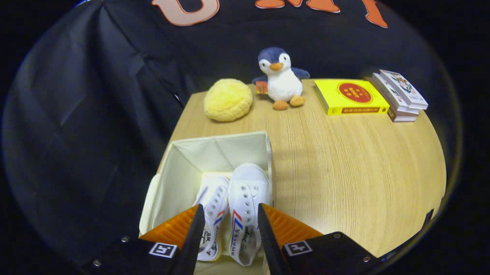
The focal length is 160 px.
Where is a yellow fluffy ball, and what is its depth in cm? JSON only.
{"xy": [228, 99], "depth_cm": 45.9}
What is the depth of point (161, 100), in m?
0.92
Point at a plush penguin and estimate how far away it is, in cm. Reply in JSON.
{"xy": [281, 78], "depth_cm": 43.8}
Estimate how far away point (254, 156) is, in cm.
29.8
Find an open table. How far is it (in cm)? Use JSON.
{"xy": [349, 171], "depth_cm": 30.4}
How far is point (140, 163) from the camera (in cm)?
83.2
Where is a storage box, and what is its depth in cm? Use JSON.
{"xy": [166, 181], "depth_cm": 27.1}
